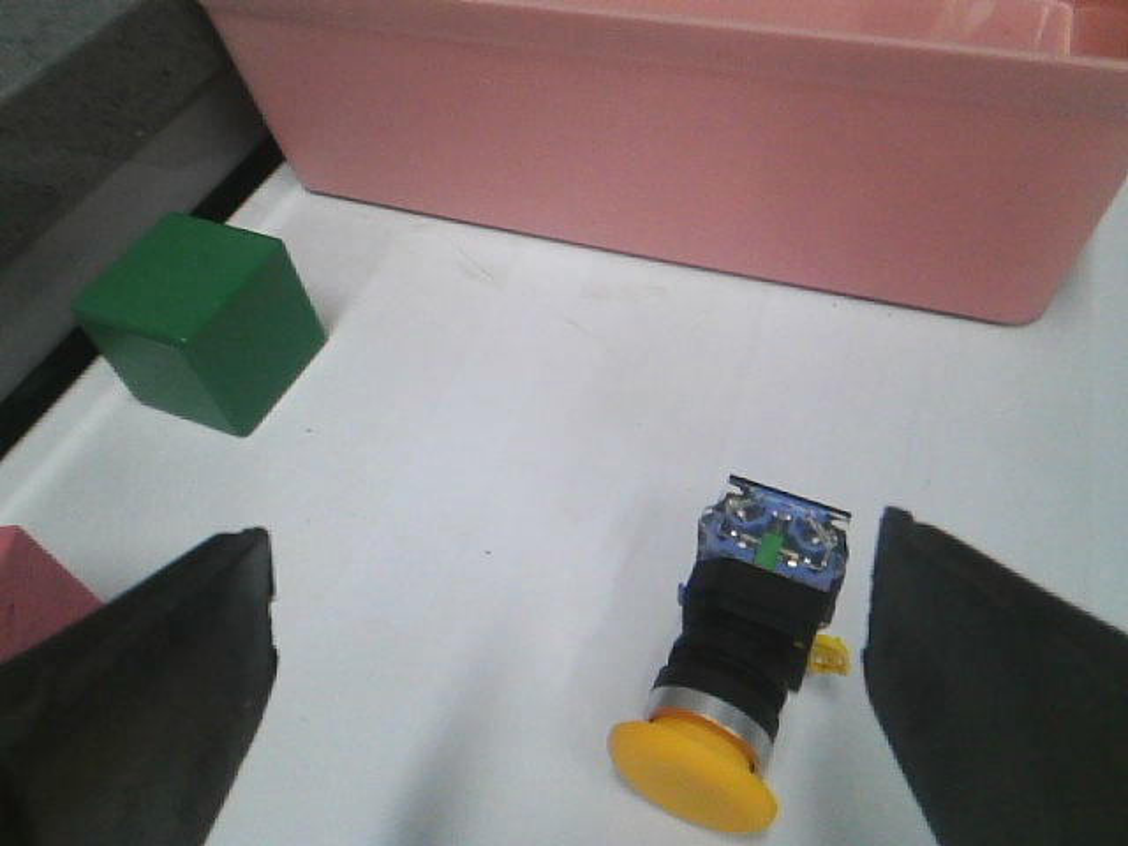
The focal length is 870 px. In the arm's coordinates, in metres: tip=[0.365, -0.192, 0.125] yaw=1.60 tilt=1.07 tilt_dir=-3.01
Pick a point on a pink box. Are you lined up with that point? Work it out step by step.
Pink box: at (922, 154)
Spot straight below the gripper: (630, 844)
Offset right in the picture: about 0.093 m
Offset up in the picture: about 0.156 m
Picture right, in the arm's axes = (cos(yaw), sin(yaw)) = (cos(1.60), sin(1.60)) = (-0.029, 1.000)
Picture up, in the arm's axes = (-sin(yaw), cos(yaw)) = (-1.000, -0.029)
Move = offset right * picture right + offset up * picture up = 0.093 * (-0.029, 1.000) + 0.156 * (-1.000, -0.029) = (-0.159, 0.088) m
Target = tip + move = (0.365, -0.192) + (-0.159, 0.088) = (0.206, -0.104) m
Distance to move = sqrt((-0.159)^2 + 0.088^2) = 0.182 m
Lined up (within 0.02 m)? 0.182 >= 0.02, so no
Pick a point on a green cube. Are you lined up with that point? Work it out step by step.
Green cube: at (201, 318)
Spot straight below the gripper: (630, 844)
Offset right in the picture: about -0.117 m
Offset up in the picture: about 0.131 m
Picture right, in the arm's axes = (cos(yaw), sin(yaw)) = (cos(1.60), sin(1.60)) = (-0.029, 1.000)
Picture up, in the arm's axes = (-sin(yaw), cos(yaw)) = (-1.000, -0.029)
Move = offset right * picture right + offset up * picture up = -0.117 * (-0.029, 1.000) + 0.131 * (-1.000, -0.029) = (-0.128, -0.121) m
Target = tip + move = (0.365, -0.192) + (-0.128, -0.121) = (0.237, -0.313) m
Distance to move = sqrt((-0.128)^2 + (-0.121)^2) = 0.176 m
Lined up (within 0.02 m)? 0.176 >= 0.02, so no
